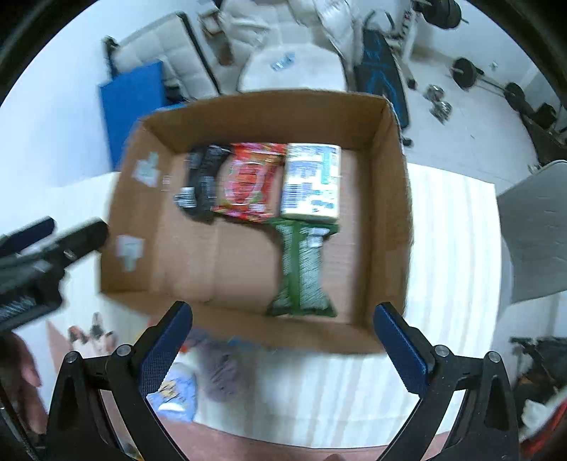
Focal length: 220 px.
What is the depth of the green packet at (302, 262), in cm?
26.0
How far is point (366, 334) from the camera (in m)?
0.21
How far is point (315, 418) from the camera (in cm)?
22.9
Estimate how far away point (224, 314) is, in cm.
23.9
